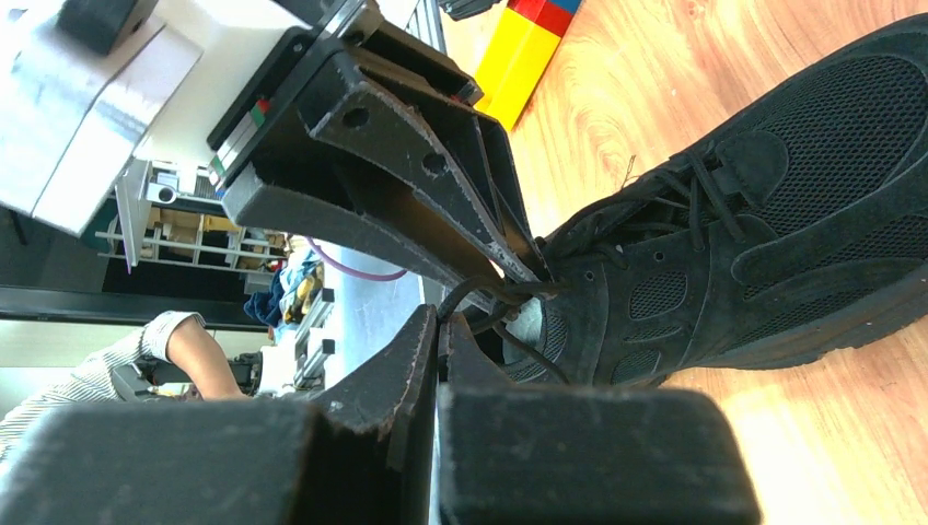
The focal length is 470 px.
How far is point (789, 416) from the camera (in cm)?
22.1
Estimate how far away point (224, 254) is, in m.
4.74
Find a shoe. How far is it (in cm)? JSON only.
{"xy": [742, 265], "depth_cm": 18.3}
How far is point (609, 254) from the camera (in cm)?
20.6
